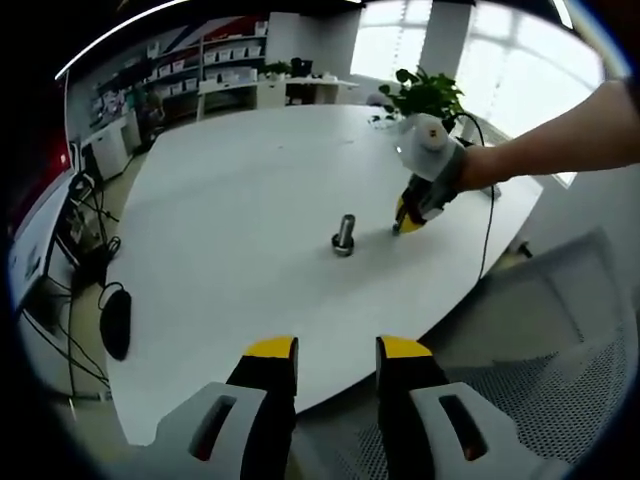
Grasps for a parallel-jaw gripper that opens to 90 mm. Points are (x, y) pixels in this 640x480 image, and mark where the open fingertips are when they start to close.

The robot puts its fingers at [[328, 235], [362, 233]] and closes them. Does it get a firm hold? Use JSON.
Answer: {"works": true}

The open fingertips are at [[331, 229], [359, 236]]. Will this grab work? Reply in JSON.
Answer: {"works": true}

